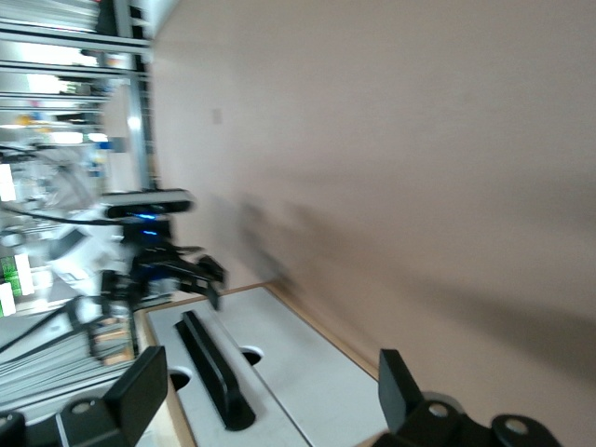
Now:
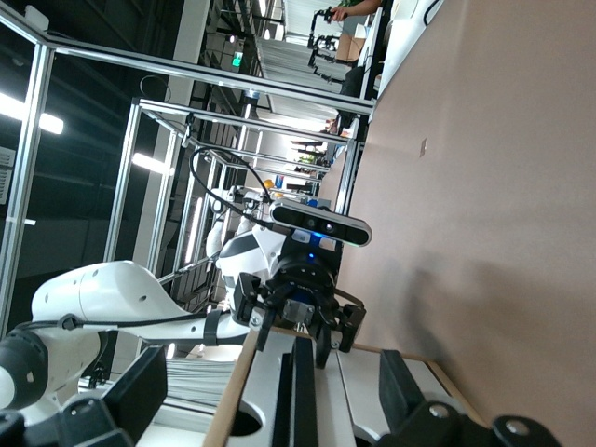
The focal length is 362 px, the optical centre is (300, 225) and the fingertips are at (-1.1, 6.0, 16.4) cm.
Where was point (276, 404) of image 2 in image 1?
[192, 360]
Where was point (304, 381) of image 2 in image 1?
[206, 338]
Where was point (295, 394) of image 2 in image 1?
[206, 349]
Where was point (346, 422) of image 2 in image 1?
[233, 348]
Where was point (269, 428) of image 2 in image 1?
[197, 376]
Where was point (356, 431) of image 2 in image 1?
[242, 350]
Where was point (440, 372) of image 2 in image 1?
[277, 288]
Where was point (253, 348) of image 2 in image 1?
[149, 331]
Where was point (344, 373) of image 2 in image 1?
[218, 319]
